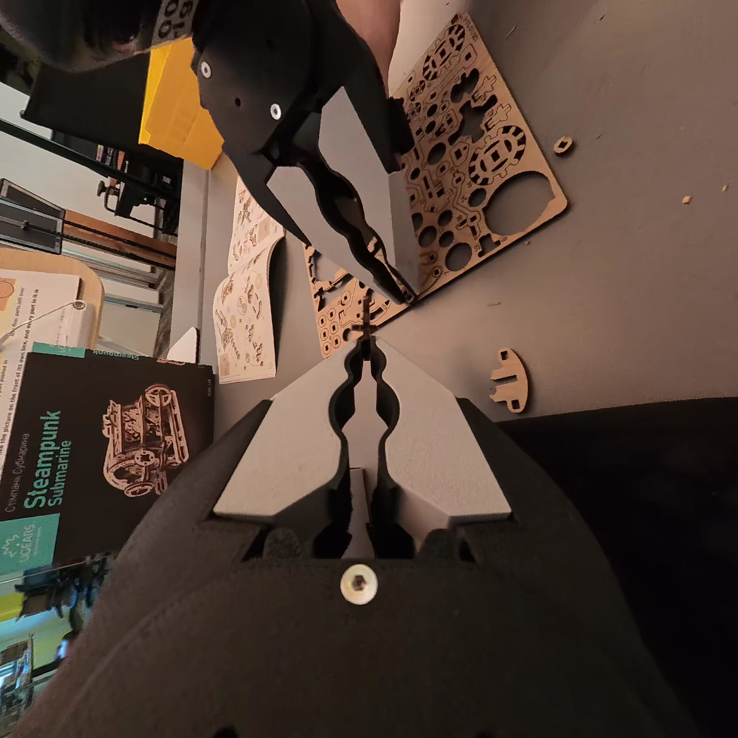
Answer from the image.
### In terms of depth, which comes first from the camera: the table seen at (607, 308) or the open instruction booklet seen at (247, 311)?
table

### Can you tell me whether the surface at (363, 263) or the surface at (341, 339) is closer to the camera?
surface at (363, 263)

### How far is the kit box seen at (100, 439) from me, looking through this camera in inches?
12

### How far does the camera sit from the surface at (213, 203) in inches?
20

